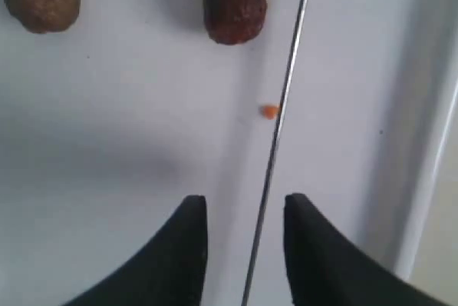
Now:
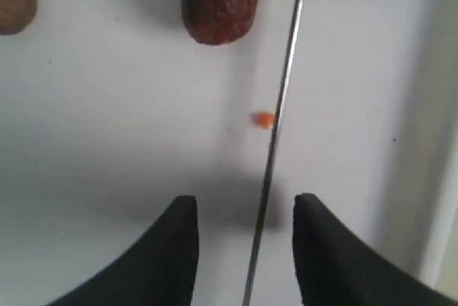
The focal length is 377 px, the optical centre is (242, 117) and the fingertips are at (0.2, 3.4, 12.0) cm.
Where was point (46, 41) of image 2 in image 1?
[86, 38]
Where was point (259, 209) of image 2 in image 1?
[261, 202]
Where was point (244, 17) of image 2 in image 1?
[255, 21]
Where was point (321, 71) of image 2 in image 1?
[319, 71]
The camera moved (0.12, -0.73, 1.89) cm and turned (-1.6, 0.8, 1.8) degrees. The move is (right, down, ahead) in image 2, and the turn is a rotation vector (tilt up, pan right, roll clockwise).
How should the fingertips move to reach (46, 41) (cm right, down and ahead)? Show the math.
Match in image 1: (86, 38)
Lens distortion: small
Without the rotation = (86, 38) rotated by (1.6, -0.8, -1.8) degrees = (76, 32)
Parallax in x = 76 − 46 = 30 px
Pixels from centre = 76 − 242 = -166 px
Depth = (focal length × move right − pixels from centre × move ahead) ÷ parallax = (377 × 0.12 − (-166) × 1.89) ÷ 30 = (45.24 − (-313.74)) ÷ 30 = 358.98 ÷ 30 = 12.0 cm
Right of the camera = (x − centre x) × depth ÷ focal length = (46 − 242) × 12.0 ÷ 377 = -6.2 cm
Down from the camera = (y − centre y) × depth ÷ focal length = (41 − 117) × 12.0 ÷ 377 = -2.4 cm
From the fingertips = (right, down, depth) − fingertips = (-6.2, -2.4, 12.0) − (0.2, 3.4, 12.0) = (-6.4, -5.8, 0.0) cm
Is that point where the fingertips would close? no
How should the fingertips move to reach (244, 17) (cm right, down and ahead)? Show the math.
Match in image 1: (255, 21)
Lens distortion: small
Without the rotation = (255, 21) rotated by (1.6, -0.8, -1.8) degrees = (247, 9)
Parallax in y = 9 − 17 = -8 px, too small to triangulate
Depth by eye ≈ 10.1 cm
Right of the camera = (x − centre x) × depth ÷ focal length = (244 − 242) × 10.1 ÷ 377 = 0.1 cm
Down from the camera = (y − centre y) × depth ÷ focal length = (17 − 117) × 10.1 ÷ 377 = -2.7 cm
From the fingertips = (right, down, depth) − fingertips = (0.1, -2.7, 10.1) − (0.2, 3.4, 12.0) = (-0.1, -6.1, -1.9) cm
Is that point where the fingertips would close? no
